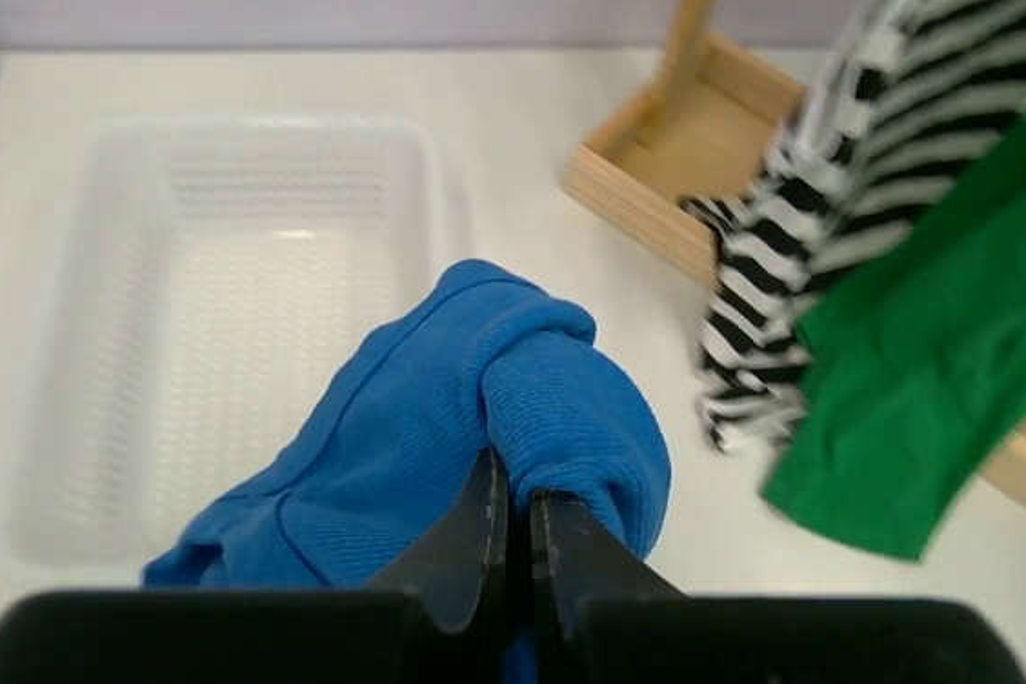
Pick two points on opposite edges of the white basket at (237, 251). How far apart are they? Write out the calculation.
Actual span ≈ 34.2 cm
Edges: (9, 488), (353, 118)
Span in the image = √((353 − 9)² + (488 − 118)²) = 505 px
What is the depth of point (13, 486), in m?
0.406
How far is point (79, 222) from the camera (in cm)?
49.6
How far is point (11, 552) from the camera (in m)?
0.388
